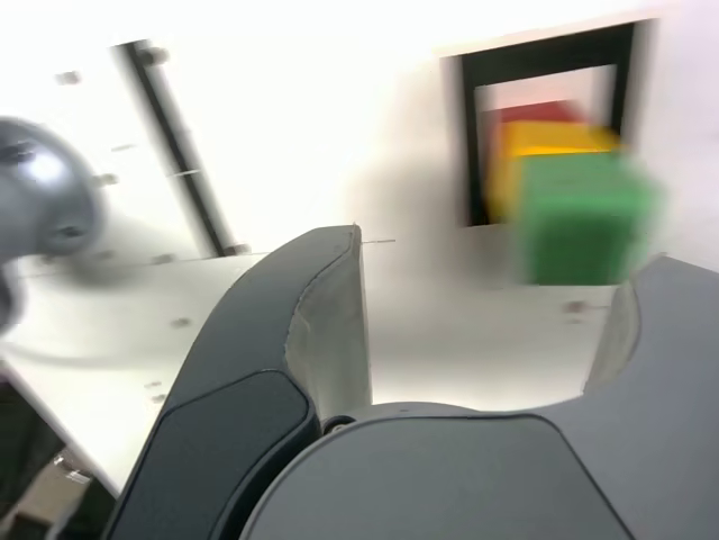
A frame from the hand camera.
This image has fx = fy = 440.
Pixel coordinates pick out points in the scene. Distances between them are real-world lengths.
What's the distance between the spot at pixel column 44, row 78 and the spot at pixel column 238, row 41? No need to be exact. Close to 13 centimetres.
Camera distance of the spot at pixel column 429, row 88? No need to be exact. The depth is 25 centimetres.
How far away does the spot at pixel column 490, row 138 sit from the point where this was shot? No need to be exact. 26 centimetres or so.
Based on this photo, what's the distance between the spot at pixel column 490, row 138 and the spot at pixel column 102, row 509? No need to be exact. Just about 100 centimetres.
Depth of the spot at pixel column 44, row 78 from the viewer? No need to be exact. Roughly 27 centimetres from the viewpoint.
